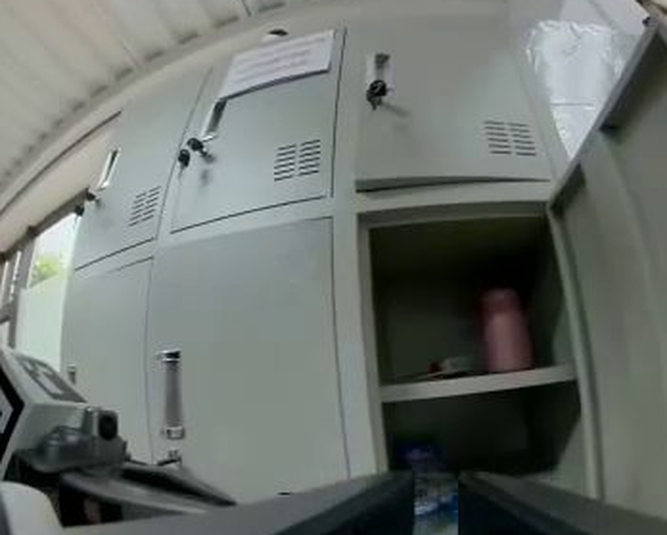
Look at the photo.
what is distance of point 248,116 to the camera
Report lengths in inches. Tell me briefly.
20.0 inches, roughly.

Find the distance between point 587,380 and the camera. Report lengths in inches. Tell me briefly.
I'd estimate 8.3 inches.

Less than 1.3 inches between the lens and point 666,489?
No

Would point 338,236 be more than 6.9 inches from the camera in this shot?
Yes

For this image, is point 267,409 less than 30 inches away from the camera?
Yes

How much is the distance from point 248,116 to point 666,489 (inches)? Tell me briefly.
~28.0 inches

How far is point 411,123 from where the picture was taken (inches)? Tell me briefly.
15.0 inches, roughly.

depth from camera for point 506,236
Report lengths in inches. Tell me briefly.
Looks like 15.9 inches.

